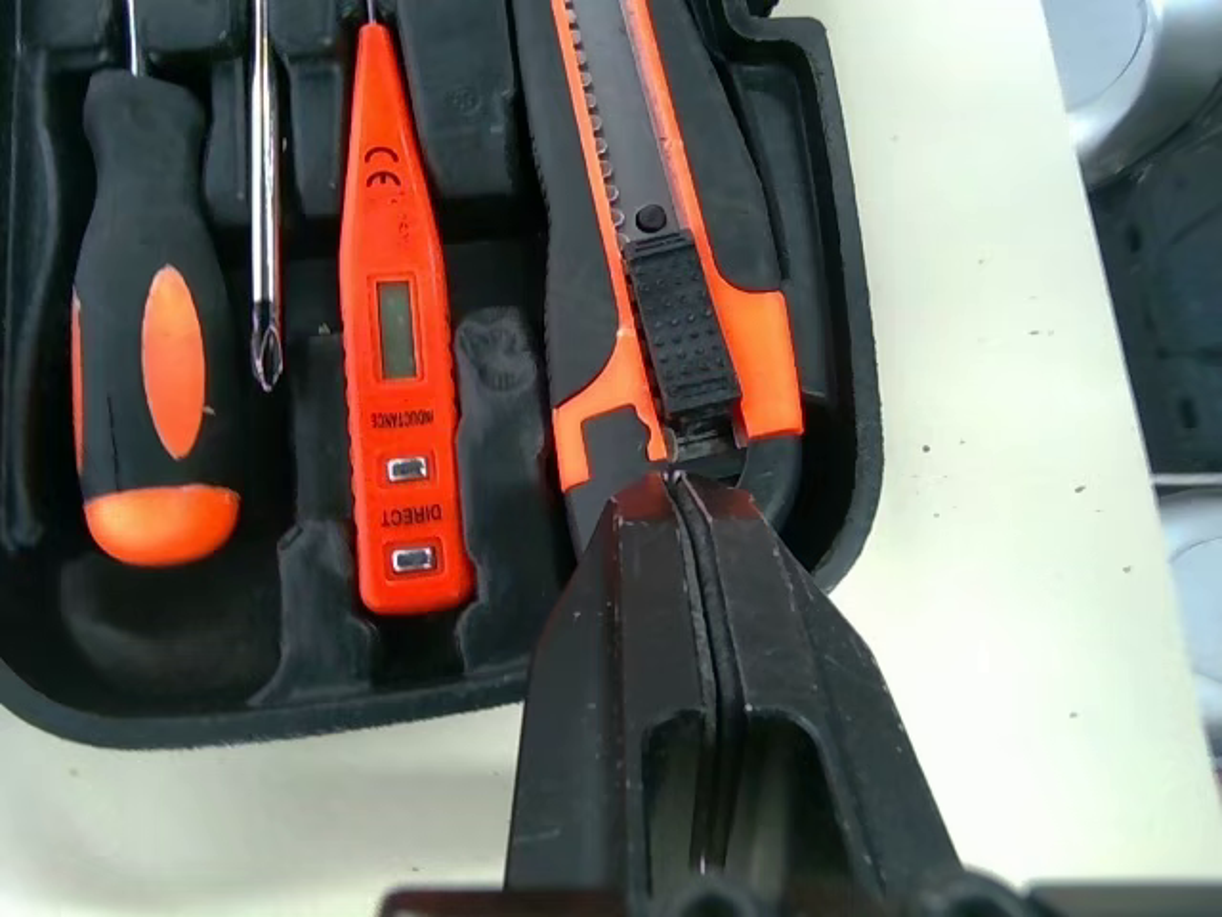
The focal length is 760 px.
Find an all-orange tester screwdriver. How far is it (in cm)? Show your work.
Pixel: (392, 363)
Edge pixels: (342, 311), (447, 302)
Apparent size = sqrt((447 - 342)^2 + (311 - 302)^2) = 105 px
True size ≈ 1.7 cm
Distance from the camera = focal length * true size / apparent size = 760 * 1.7 / 105 = 12.3 cm
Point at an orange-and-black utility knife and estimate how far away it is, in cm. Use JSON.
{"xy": [657, 266], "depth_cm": 11.7}
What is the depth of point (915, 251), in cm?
15.3
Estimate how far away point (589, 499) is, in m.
0.111
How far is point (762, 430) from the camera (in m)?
0.109
